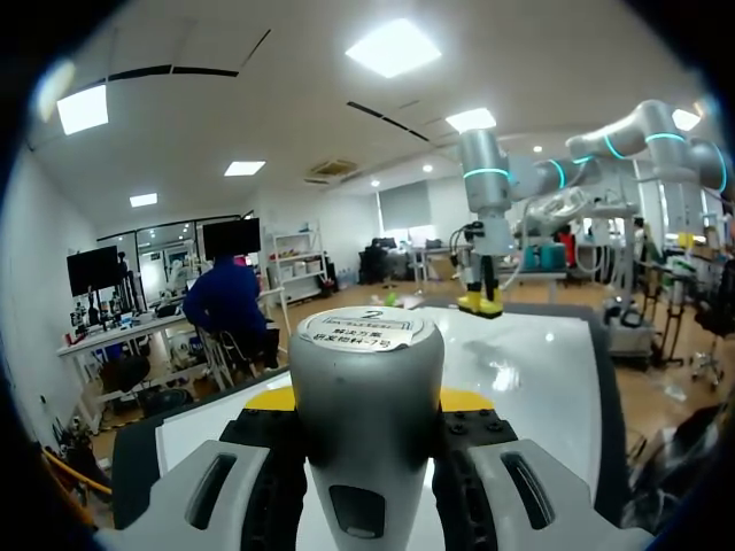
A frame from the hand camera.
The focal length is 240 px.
**Question:** For the spot at pixel (438, 173) and the probe at (365, 385), whose distance to the camera is larger? Tell me briefly.
**Answer:** Looks like the spot at pixel (438, 173).

**Question:** Estimate the true distance between the spot at pixel (521, 171) and the probe at (365, 385). [metres] Tell me briefly.
**Answer:** 0.582m

**Question:** From this vantage point, how far off is the spot at pixel (521, 171) in metres? Tell me briefly.
**Answer:** The camera is 0.437m from the spot at pixel (521, 171).

**Question:** Between the spot at pixel (469, 117) and the spot at pixel (314, 195), how much farther out is the latter in metres? Tell me briefly.
**Answer:** My estimate is 2.852m.

**Question:** Which object, the spot at pixel (392, 359) or the spot at pixel (245, 312), has more distance to the camera? Tell me briefly.
**Answer:** The spot at pixel (245, 312) is deeper.

